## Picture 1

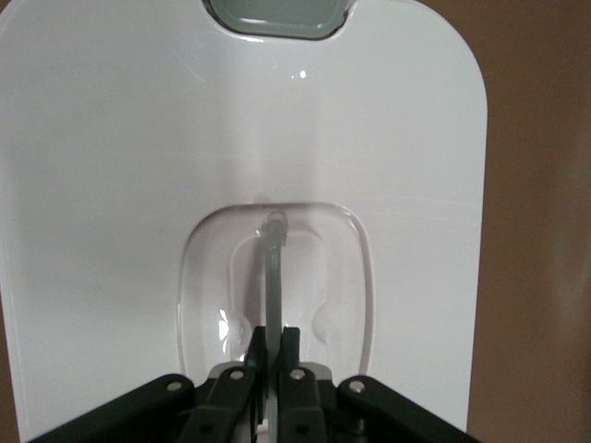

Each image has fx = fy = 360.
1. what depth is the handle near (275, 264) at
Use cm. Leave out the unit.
15.8
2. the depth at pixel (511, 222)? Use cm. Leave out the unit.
45.1
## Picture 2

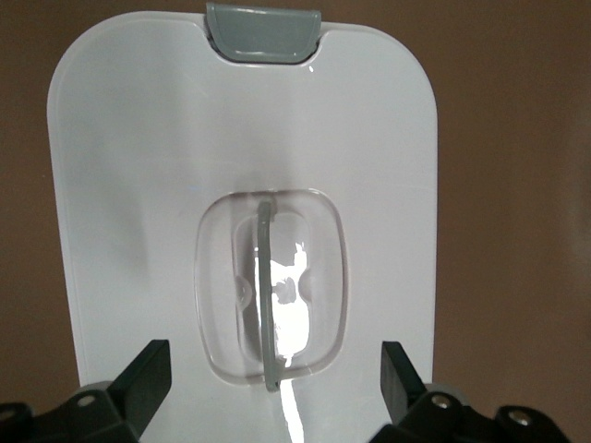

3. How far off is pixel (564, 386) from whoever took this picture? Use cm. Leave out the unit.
51.0
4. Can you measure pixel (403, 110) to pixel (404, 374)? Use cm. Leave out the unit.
16.9
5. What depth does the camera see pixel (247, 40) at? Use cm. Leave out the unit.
19.9
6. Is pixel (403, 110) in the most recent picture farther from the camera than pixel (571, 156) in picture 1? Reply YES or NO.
NO.
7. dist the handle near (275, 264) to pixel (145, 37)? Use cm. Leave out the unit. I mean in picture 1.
10.8
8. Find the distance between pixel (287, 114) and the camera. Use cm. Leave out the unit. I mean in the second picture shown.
21.4
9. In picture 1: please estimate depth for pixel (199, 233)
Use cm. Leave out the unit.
16.5
